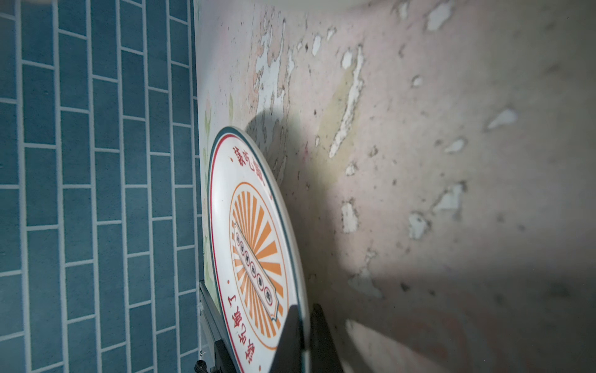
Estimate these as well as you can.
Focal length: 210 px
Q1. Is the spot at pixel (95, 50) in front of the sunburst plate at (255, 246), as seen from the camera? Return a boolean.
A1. false

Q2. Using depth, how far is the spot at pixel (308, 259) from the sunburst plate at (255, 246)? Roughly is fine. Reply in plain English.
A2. The distance separating the spot at pixel (308, 259) and the sunburst plate at (255, 246) is roughly 6 cm.

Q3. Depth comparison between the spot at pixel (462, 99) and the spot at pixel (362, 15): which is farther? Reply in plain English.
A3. Between the spot at pixel (462, 99) and the spot at pixel (362, 15), the one lying at greater depth is the spot at pixel (362, 15).

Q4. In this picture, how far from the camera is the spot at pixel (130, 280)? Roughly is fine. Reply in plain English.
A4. The spot at pixel (130, 280) is at a depth of 41 cm.

